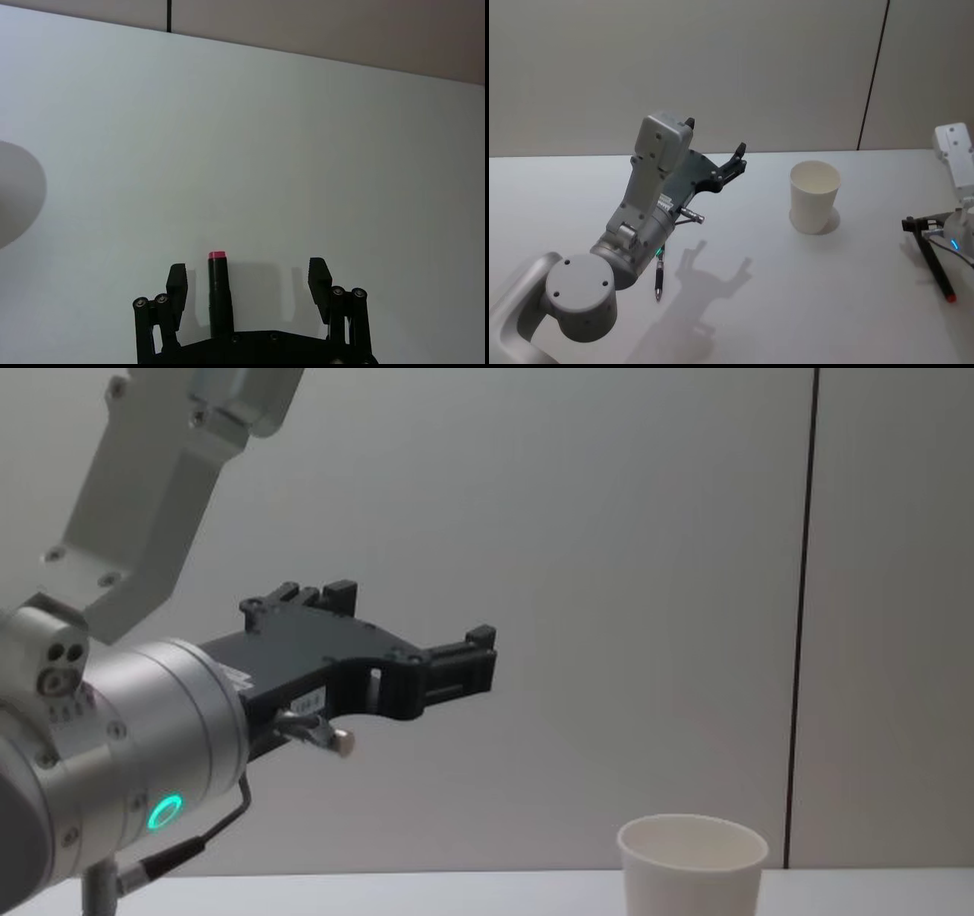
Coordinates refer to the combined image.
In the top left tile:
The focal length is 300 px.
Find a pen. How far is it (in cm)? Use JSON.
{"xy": [218, 291], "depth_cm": 20.8}
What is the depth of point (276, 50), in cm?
35.4
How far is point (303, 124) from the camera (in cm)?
31.6
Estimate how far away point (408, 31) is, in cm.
33.1
